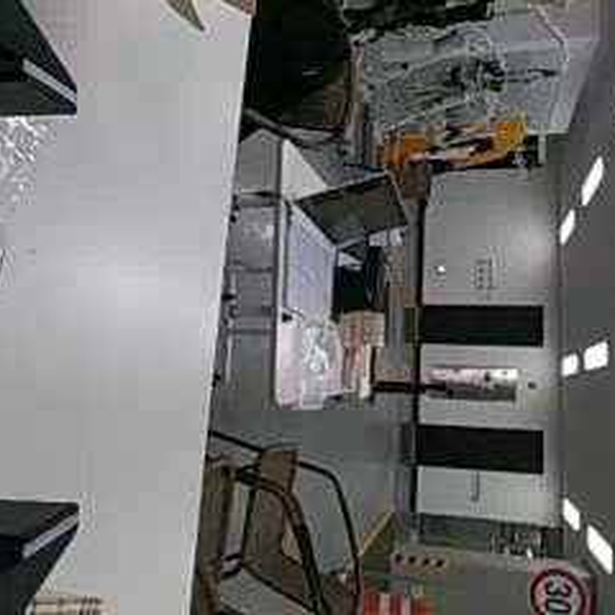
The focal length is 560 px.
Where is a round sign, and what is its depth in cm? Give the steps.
Pixel: (559, 590)
Edge pixels: (529, 590), (588, 590)
Apparent span = 588 - 529 = 59 px
True span ≈ 44.0 cm
Distance from the camera = focal length * true span / apparent span = 560 * 44.0 / 59 = 417.6 cm
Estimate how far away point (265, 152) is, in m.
3.198
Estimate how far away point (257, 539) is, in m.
1.826
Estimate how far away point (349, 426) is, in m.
5.785
